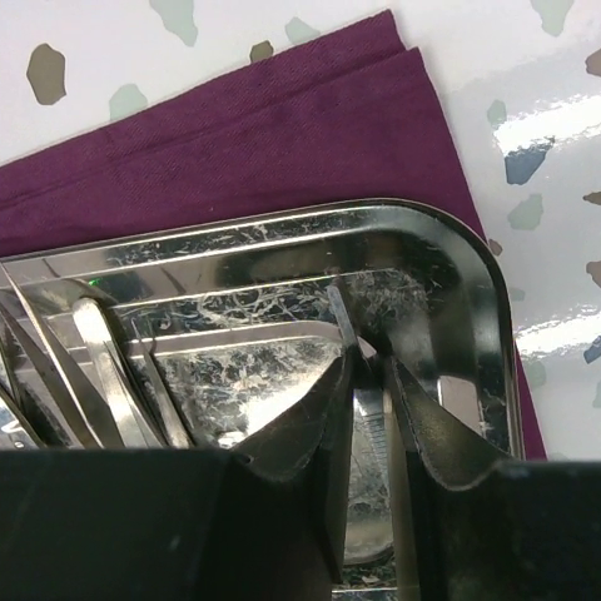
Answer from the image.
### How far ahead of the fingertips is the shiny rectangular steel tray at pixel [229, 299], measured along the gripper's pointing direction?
Approx. 1.8 centimeters.

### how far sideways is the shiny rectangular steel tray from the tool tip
About 4.3 centimeters left.

